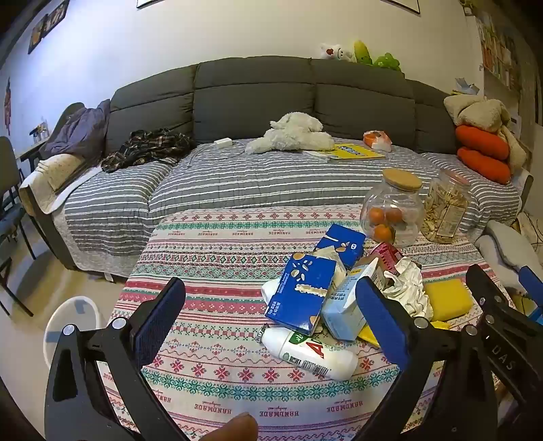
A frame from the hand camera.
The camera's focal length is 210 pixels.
Seen from the camera, the spot at pixel (372, 348) lies at a depth of 204mm.
Of the spot at pixel (129, 129) and the spot at pixel (224, 390), the camera is farther from the spot at pixel (129, 129).
The segment joining the spot at pixel (167, 387) and the spot at pixel (408, 289) has a length of 324mm.
